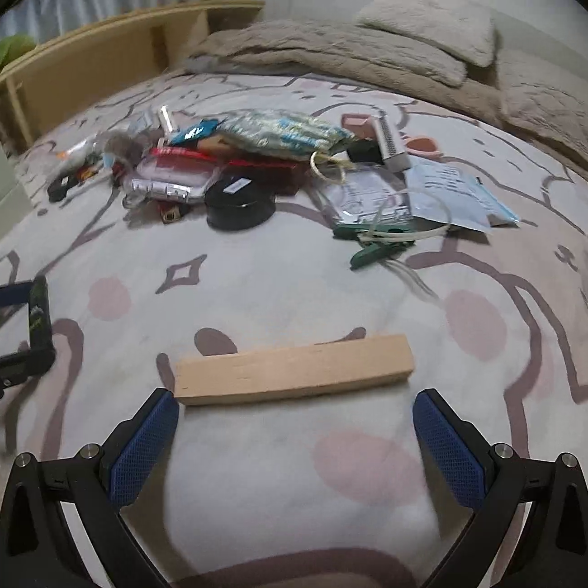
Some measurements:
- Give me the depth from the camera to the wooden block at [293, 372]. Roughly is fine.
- 11 centimetres
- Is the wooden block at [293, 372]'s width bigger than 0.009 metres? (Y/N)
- Y
